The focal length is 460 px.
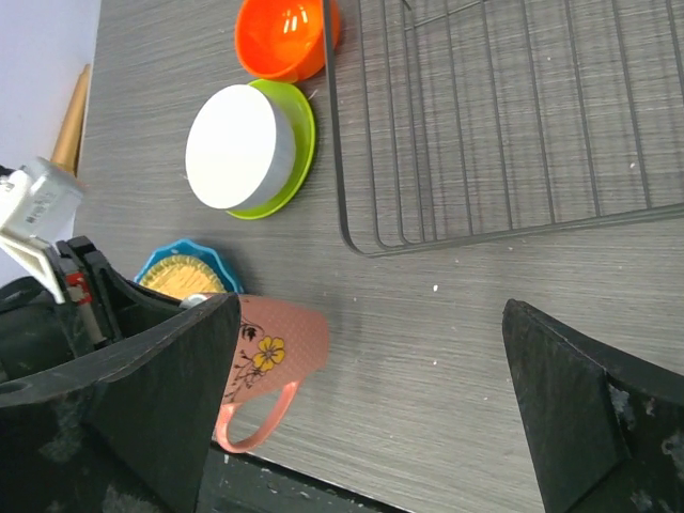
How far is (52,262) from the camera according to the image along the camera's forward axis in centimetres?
26.5

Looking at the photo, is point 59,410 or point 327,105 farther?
point 327,105

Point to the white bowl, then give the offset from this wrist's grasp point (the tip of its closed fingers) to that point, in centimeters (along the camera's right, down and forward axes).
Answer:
[238, 145], offset (-10.3, -12.0, 28.7)

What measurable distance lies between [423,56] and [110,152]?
482 millimetres

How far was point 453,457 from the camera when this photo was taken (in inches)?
14.41

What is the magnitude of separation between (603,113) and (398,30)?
8.07 inches

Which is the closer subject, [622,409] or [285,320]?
[622,409]

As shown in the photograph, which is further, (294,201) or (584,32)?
(294,201)

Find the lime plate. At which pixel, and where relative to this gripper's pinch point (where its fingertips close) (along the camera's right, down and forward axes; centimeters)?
(304,128), offset (-4.5, -14.3, 31.1)

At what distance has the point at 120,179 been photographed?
2.163 feet

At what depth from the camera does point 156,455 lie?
10.1cm

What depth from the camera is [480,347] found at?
362 millimetres

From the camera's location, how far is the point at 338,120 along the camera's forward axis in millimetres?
452

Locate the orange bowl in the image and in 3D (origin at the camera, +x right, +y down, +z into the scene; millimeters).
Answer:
(285, 36), at (-56, -221, 470)

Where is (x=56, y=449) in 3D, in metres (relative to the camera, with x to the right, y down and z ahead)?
(-0.042, 0.028, 0.070)

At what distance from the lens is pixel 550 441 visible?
0.351 feet

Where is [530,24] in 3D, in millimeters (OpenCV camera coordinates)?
(153, -188, 362)

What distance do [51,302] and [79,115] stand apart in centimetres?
60.1

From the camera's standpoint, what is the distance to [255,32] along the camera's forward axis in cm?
46.9
